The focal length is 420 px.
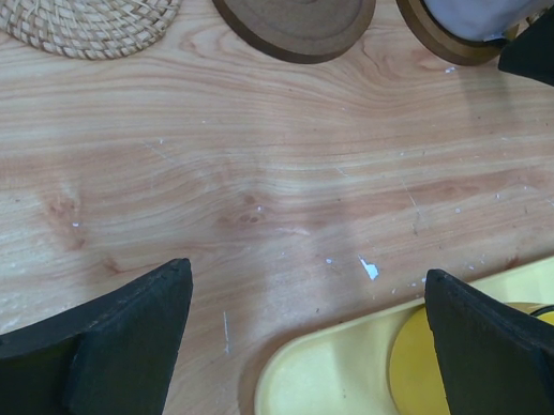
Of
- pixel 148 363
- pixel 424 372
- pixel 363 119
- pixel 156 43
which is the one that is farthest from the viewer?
pixel 363 119

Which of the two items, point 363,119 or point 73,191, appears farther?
point 363,119

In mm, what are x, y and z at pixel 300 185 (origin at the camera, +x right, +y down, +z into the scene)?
(14, -13, 247)

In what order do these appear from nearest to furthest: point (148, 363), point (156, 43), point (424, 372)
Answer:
point (148, 363), point (424, 372), point (156, 43)

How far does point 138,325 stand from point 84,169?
0.435ft

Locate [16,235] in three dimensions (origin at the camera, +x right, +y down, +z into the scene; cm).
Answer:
(-12.0, 1.3, 20.0)

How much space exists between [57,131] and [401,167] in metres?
0.197

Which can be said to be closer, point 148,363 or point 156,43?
point 148,363

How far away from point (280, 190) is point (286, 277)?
1.95 inches

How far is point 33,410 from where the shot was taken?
0.067 m

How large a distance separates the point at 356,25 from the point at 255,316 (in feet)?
0.619

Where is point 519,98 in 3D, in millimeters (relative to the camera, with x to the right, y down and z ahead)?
(189, -85, 314)

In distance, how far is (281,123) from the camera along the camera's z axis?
25.0cm

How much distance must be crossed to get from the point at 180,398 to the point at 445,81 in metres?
0.264

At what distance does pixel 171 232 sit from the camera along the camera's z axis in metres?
0.221

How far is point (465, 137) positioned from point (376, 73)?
0.080 meters

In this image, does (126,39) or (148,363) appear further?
(126,39)

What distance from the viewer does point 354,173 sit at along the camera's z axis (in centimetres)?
25.9

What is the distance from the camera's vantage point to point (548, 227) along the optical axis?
0.994 feet

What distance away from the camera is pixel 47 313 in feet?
0.651

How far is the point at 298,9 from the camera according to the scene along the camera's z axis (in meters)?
0.254

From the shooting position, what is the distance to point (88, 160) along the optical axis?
8.45 inches

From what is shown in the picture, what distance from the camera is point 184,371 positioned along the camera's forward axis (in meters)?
0.212
